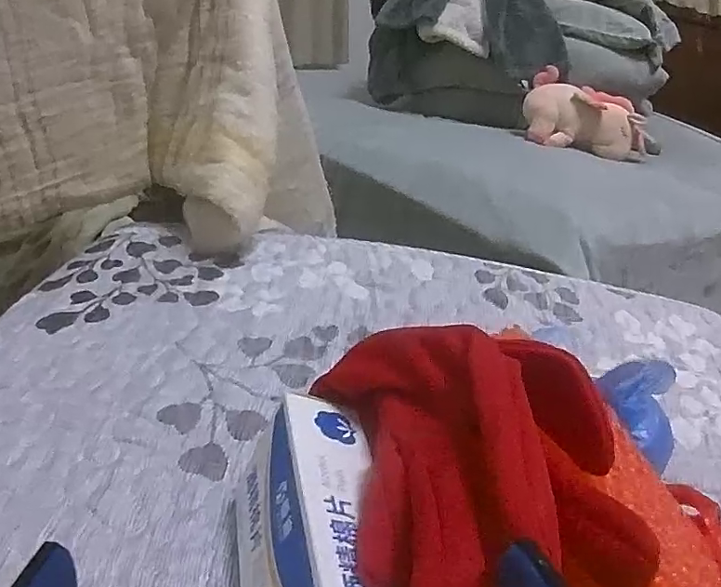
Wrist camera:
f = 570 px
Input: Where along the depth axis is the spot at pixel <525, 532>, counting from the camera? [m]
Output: 0.119 meters
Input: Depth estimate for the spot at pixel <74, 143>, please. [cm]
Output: 43.0 centimeters
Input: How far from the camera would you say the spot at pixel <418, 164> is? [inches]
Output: 36.1 inches
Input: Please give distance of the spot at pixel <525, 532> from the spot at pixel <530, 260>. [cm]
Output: 60.1 centimeters
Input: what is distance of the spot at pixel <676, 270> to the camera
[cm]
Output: 87.7 centimeters
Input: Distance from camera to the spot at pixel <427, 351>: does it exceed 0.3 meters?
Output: Nope
